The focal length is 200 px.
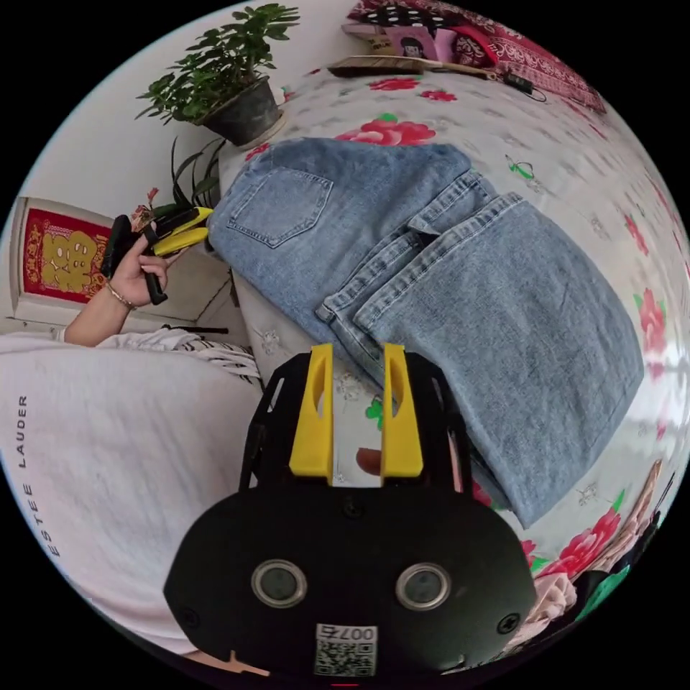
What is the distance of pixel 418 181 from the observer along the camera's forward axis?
0.846ft

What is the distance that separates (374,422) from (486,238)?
0.332 m

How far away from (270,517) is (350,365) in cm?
26.9

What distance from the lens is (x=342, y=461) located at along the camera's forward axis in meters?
0.313

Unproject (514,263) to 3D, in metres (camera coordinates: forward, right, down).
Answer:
(0.212, 0.252, -0.129)

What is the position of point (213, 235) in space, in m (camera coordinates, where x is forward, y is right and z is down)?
(0.399, -0.323, -0.293)

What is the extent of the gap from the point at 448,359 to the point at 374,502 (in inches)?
9.57

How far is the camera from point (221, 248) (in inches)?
15.47

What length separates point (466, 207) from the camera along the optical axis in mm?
245

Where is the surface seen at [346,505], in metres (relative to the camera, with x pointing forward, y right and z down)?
(0.045, 0.001, 0.041)

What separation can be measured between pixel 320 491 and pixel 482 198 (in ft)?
1.401

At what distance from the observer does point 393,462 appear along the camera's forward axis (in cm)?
6.0

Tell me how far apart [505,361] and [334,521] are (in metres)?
0.301

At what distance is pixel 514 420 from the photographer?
0.219 m

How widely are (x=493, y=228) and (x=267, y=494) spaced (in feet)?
1.269

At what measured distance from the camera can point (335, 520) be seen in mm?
42

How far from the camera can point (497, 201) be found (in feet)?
0.713

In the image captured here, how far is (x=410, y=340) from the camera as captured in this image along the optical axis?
0.261 meters
